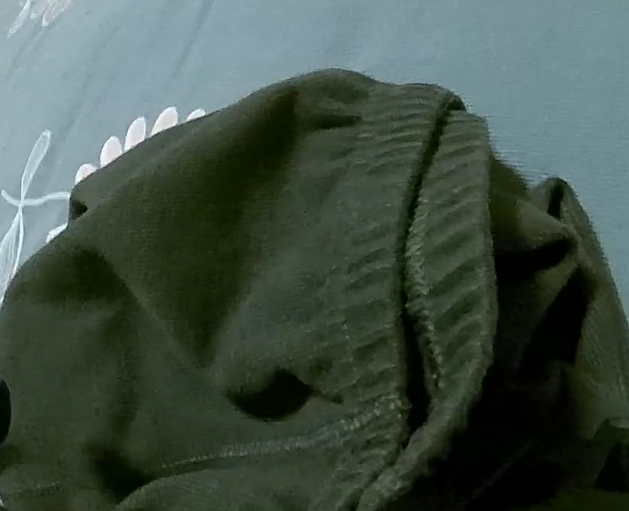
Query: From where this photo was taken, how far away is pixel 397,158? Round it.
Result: 12 centimetres
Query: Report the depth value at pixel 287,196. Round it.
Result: 12 centimetres
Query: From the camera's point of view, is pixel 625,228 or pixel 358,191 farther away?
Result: Pixel 625,228
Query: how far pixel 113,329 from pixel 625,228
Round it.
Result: 14 centimetres
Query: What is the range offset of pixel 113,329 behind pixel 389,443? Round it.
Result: 5 centimetres
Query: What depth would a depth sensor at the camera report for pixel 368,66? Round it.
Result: 22 centimetres
